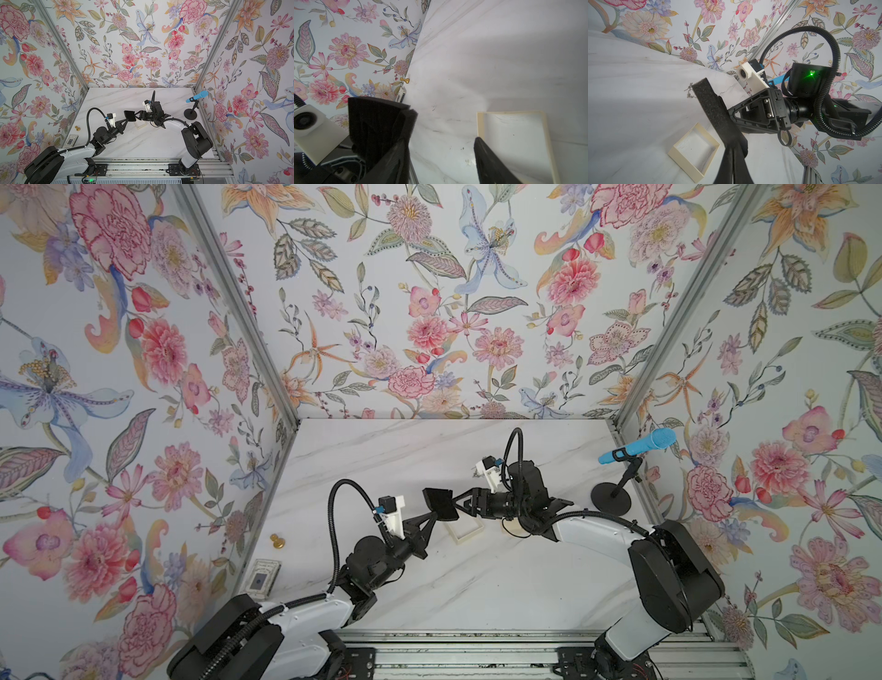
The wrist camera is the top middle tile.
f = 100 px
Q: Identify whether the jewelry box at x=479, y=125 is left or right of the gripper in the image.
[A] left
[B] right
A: [B] right
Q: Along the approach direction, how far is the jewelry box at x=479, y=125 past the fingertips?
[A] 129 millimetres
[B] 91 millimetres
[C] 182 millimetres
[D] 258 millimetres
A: [B] 91 millimetres
